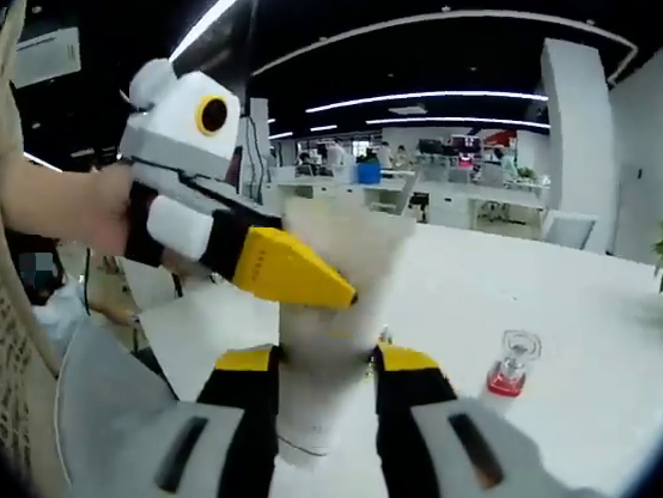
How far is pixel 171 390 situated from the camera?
11.85 inches

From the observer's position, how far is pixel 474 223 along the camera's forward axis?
2748mm

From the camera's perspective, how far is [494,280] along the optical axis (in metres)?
0.583

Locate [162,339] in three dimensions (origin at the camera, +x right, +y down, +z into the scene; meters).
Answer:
(-0.352, 0.195, 0.416)

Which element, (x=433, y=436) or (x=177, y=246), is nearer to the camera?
(x=433, y=436)

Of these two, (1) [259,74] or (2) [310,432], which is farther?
(1) [259,74]

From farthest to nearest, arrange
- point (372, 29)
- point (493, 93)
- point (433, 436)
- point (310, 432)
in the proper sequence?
1. point (493, 93)
2. point (372, 29)
3. point (310, 432)
4. point (433, 436)

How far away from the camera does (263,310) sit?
1.782ft

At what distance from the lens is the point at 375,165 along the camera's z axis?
3.005m

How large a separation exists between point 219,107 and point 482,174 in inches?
206.13

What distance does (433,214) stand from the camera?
234.6 cm

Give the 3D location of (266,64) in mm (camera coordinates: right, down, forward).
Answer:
(-1019, -2876, 3056)

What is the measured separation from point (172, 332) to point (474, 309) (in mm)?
655

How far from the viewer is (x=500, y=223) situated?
3.630 meters

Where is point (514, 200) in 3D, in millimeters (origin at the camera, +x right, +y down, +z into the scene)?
(1761, -440, 1925)

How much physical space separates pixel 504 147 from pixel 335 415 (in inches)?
245.50

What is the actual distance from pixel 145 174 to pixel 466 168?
4743 mm

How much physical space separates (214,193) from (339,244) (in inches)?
4.04

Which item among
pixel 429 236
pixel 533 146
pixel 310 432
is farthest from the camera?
pixel 533 146

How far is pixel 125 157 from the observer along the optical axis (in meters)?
0.107

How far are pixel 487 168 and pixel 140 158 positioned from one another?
5.382 m

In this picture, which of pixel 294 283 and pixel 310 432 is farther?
pixel 310 432

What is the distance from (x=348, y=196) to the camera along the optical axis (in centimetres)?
291.7
